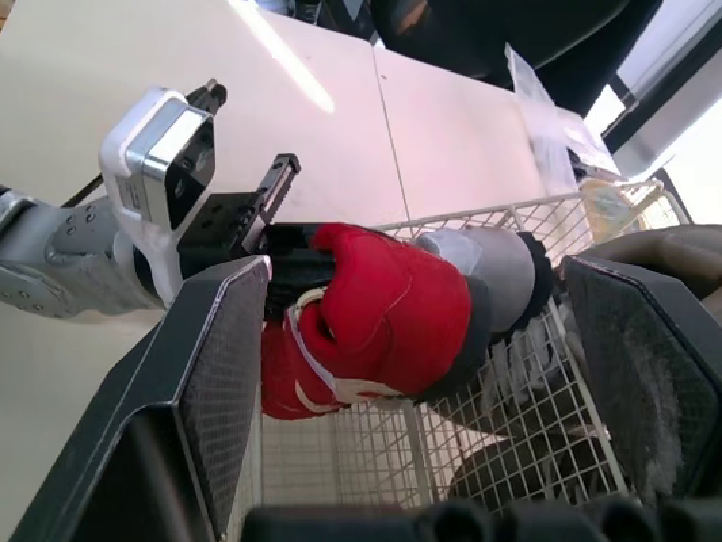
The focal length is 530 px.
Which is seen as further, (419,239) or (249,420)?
(419,239)

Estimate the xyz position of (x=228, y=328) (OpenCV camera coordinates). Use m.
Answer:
(-0.020, 0.008, 0.080)

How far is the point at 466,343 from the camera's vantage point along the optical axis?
19.5cm

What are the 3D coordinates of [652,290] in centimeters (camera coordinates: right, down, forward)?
(4.2, 0.3, 7.5)

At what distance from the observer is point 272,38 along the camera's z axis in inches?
24.00

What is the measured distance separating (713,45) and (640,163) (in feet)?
0.836

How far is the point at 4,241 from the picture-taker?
0.944 feet

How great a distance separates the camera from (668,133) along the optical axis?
1.040 metres

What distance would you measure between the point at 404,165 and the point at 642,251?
381 millimetres

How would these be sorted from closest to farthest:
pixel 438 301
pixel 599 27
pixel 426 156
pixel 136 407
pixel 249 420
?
pixel 136 407 → pixel 249 420 → pixel 438 301 → pixel 426 156 → pixel 599 27

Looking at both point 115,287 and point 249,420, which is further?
point 115,287

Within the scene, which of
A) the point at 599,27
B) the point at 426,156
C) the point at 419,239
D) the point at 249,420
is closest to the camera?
the point at 249,420

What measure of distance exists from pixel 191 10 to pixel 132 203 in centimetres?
46.2

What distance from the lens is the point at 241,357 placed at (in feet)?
0.284

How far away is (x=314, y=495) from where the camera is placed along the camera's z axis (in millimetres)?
350

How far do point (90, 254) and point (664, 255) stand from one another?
0.265m

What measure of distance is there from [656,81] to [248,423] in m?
1.164

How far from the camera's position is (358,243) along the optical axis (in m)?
0.192

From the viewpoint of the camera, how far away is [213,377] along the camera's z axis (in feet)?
0.240

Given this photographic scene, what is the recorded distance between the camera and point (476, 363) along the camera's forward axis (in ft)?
0.656

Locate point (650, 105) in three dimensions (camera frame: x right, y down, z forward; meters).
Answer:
(0.574, -0.330, 1.006)

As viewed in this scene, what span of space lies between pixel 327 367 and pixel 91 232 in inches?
6.17

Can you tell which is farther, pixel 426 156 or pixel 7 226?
pixel 426 156
